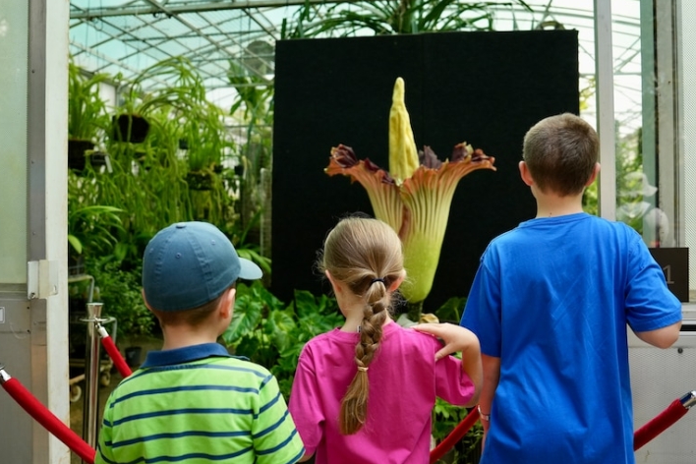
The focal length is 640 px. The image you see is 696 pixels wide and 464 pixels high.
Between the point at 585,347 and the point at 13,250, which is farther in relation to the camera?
the point at 13,250

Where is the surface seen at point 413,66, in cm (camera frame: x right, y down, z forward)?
(33, -84, 326)

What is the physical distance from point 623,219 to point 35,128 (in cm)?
157

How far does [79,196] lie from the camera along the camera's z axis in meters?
4.16

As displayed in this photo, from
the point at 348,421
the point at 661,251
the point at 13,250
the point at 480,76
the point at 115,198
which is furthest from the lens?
the point at 115,198

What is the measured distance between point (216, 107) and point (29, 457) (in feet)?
11.6

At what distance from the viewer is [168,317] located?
90 cm

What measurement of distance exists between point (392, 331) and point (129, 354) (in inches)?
144

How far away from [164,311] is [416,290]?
1.79m

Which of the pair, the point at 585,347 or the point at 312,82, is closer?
the point at 585,347

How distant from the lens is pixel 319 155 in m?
3.34

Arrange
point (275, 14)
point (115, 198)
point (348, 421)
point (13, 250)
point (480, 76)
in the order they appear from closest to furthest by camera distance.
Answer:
1. point (348, 421)
2. point (13, 250)
3. point (480, 76)
4. point (115, 198)
5. point (275, 14)

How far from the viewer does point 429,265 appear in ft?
8.55

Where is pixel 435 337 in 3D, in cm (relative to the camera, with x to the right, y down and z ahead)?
(16, 19, 115)

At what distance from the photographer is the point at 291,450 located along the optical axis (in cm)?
89

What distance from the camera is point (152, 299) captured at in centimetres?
89

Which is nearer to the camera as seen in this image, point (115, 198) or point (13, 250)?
point (13, 250)

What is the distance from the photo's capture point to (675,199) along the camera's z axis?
1560 mm

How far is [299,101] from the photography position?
11.0 feet

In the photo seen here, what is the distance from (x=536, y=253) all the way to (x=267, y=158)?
14.3ft

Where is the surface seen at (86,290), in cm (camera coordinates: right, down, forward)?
(-153, 34, 378)

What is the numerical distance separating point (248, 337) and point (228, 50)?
23.7 ft

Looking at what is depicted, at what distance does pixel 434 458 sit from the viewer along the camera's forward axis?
4.46 feet
